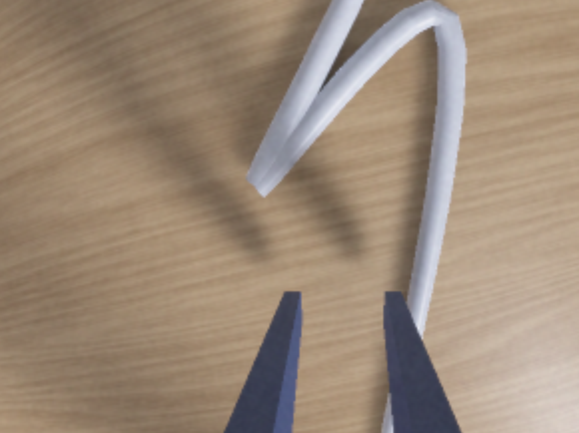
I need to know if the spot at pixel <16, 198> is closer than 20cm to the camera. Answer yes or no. yes
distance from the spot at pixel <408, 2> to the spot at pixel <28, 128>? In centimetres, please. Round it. approx. 10cm
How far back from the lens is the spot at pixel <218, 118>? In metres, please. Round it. approx. 0.11m
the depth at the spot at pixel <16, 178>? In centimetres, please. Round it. approx. 12cm
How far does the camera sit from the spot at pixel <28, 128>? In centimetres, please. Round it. approx. 12cm
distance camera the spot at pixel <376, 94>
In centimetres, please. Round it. approx. 11cm
